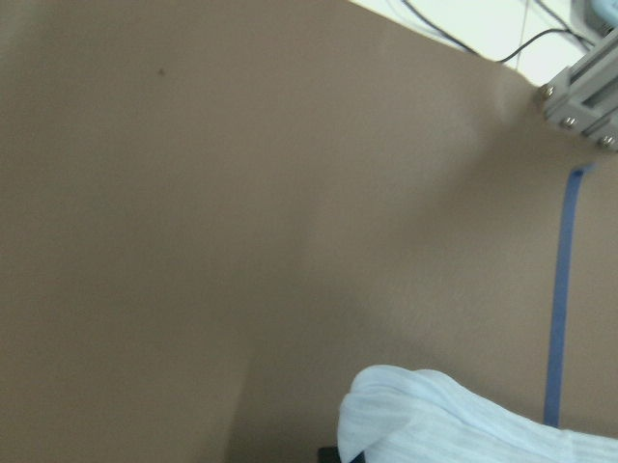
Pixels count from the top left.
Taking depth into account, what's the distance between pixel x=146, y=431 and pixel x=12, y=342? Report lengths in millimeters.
about 72mm
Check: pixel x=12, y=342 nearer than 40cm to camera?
yes
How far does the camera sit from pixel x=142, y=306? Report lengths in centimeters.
about 21.8cm
